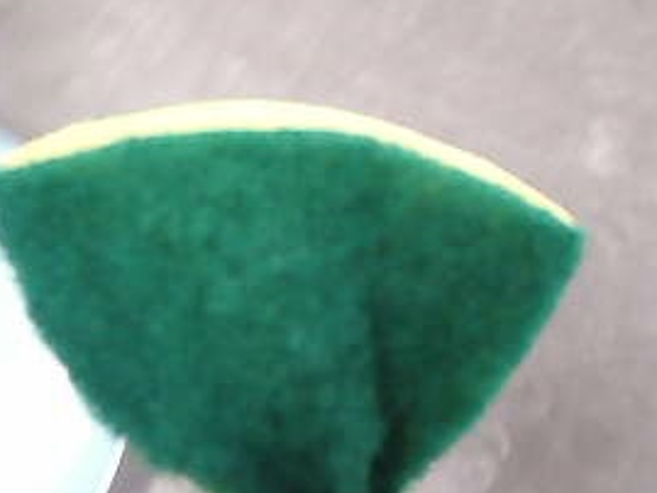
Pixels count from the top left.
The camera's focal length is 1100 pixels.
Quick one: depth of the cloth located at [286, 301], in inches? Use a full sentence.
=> Looking through the camera, the cloth located at [286, 301] is about 4.0 in away.
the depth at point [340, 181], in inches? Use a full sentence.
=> Looking through the camera, point [340, 181] is about 4.0 in away.
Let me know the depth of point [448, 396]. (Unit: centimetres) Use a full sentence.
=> Point [448, 396] appears at a camera distance of 10.9 cm.
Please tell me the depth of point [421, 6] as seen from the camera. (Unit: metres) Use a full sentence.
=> Point [421, 6] lies at roughly 0.461 m from the camera.
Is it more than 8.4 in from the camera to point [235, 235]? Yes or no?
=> no
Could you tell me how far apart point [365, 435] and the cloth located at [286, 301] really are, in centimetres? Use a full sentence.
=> The distance from point [365, 435] to the cloth located at [286, 301] is 1.6 cm.
